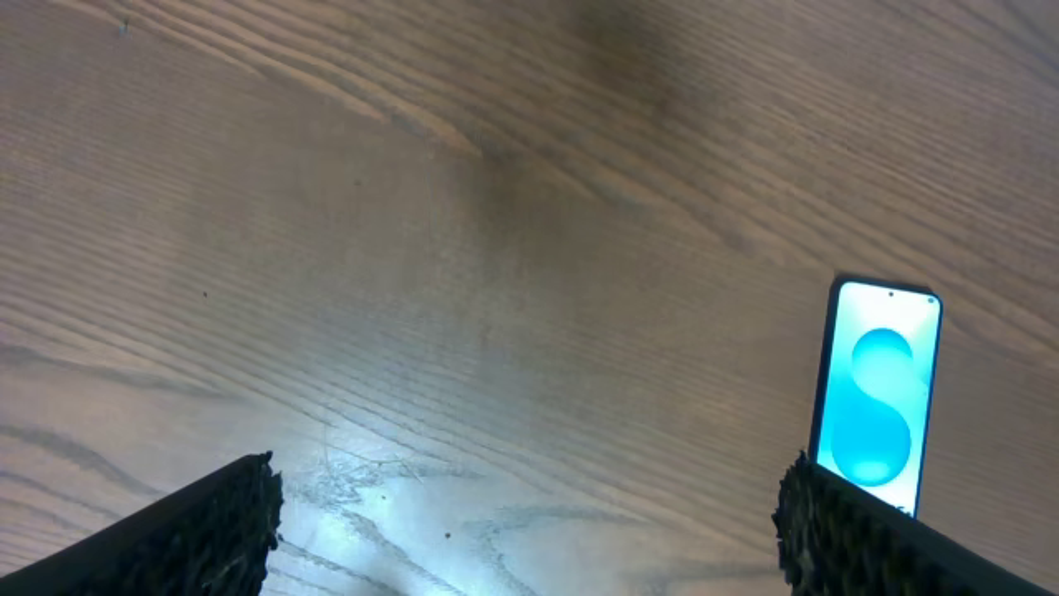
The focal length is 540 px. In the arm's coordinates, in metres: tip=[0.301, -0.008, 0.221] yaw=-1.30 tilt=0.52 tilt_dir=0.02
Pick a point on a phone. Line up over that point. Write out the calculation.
Phone: at (884, 315)
Where the gripper would land: (477, 372)
Offset right in the image: about 0.260 m
Offset up in the image: about 0.037 m
Image right, in the arm's axes = (cos(yaw), sin(yaw)) = (cos(-1.30), sin(-1.30)) = (0.267, -0.964)
Image up, in the arm's axes = (-sin(yaw), cos(yaw)) = (0.964, 0.267)
Move = offset right * image right + offset up * image up = 0.260 * (0.267, -0.964) + 0.037 * (0.964, 0.267) = (0.105, -0.241) m
Goal = tip + move = (0.301, -0.008) + (0.105, -0.241) = (0.406, -0.249) m
Length of the move = sqrt(0.105^2 + (-0.241)^2) = 0.263 m
Lined up already (within 0.02 m)? 0.263 >= 0.02, so no
